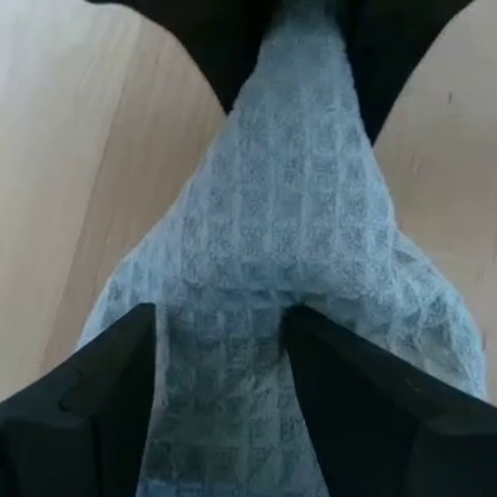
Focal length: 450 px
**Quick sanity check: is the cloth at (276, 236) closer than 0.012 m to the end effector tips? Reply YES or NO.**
NO.

